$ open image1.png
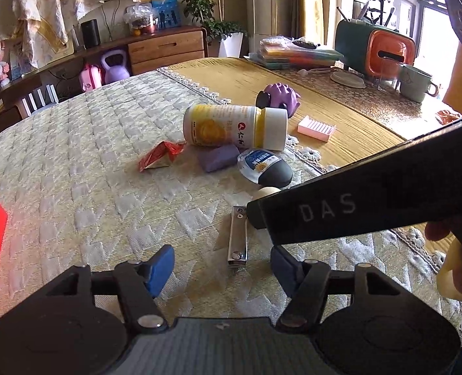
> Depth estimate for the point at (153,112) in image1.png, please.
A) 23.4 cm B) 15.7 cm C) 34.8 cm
C
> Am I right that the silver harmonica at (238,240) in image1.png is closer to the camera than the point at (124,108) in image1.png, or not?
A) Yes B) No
A
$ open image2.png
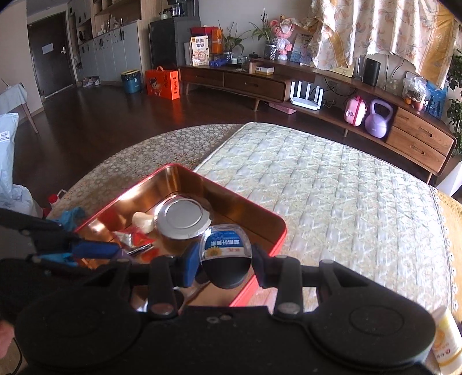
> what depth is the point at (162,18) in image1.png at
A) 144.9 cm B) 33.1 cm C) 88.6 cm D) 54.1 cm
A
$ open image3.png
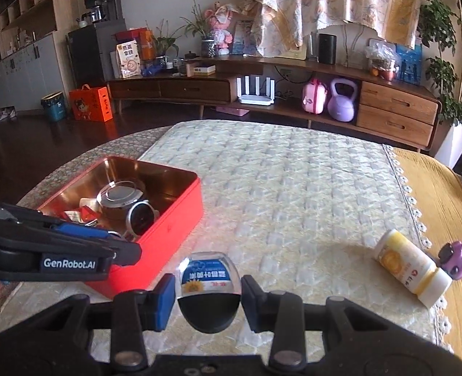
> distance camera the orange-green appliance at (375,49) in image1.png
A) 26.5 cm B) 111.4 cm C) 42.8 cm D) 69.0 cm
C
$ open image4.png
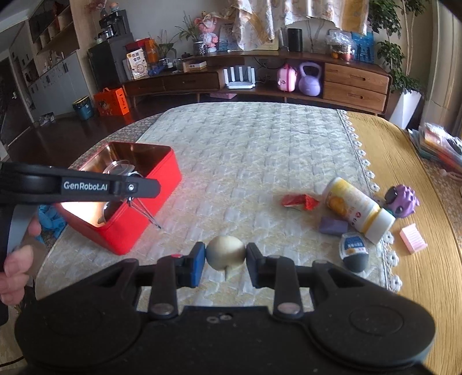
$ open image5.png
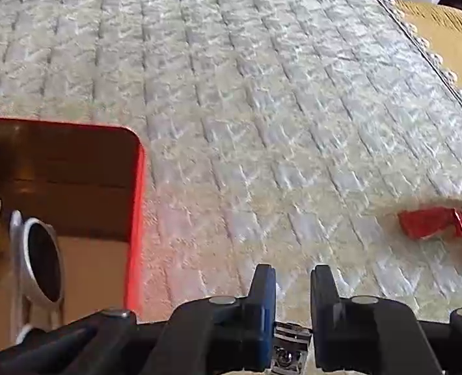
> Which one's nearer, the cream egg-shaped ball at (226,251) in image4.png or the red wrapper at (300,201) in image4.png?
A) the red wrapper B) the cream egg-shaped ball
B
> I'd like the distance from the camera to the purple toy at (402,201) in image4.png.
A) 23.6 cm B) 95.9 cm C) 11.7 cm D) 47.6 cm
A
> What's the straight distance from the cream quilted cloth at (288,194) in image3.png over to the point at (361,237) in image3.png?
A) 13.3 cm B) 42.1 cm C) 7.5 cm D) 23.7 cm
A
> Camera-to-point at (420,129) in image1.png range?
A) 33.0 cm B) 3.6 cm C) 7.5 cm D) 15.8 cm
A
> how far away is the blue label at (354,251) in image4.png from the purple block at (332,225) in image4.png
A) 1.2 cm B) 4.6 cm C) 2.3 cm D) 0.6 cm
B
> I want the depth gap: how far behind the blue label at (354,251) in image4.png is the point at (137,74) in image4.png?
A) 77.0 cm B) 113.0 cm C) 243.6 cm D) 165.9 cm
D
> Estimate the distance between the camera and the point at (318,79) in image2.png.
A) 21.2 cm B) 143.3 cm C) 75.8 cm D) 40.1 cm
B
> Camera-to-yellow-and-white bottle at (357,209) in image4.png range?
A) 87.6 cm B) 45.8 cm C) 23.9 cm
C
